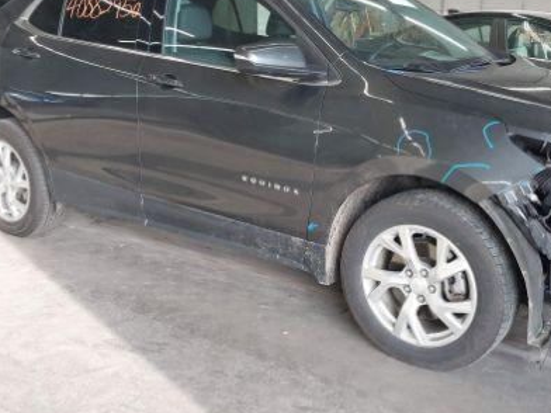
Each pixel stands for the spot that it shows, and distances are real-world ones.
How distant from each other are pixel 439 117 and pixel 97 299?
1.89 m

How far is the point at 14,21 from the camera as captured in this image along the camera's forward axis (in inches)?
151

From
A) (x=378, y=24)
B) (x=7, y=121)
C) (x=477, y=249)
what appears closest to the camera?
(x=477, y=249)

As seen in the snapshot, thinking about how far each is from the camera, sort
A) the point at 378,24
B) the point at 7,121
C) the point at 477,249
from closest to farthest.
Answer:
the point at 477,249
the point at 378,24
the point at 7,121

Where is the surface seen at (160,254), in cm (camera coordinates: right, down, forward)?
(-65, 27, 387)

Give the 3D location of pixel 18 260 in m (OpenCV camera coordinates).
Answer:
(-1.41, 0.29, 3.79)

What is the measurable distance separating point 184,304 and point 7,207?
1491 millimetres

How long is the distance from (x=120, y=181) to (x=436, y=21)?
1.88 metres

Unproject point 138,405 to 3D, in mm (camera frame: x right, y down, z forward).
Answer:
(-495, 721, 2505)

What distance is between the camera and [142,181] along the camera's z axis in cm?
338

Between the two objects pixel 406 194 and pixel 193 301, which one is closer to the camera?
pixel 406 194

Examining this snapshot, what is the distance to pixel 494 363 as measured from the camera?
2.75 meters

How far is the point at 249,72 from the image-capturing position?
2794 mm

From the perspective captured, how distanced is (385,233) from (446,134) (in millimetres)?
476

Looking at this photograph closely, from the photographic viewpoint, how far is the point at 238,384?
104 inches

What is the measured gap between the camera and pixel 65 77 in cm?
355

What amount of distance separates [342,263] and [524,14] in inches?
186

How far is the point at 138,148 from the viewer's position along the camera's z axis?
3331mm

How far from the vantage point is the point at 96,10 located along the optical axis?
348cm

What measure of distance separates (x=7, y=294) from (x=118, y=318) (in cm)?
65

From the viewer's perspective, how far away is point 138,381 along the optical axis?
2.65 m

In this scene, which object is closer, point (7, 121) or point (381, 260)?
point (381, 260)
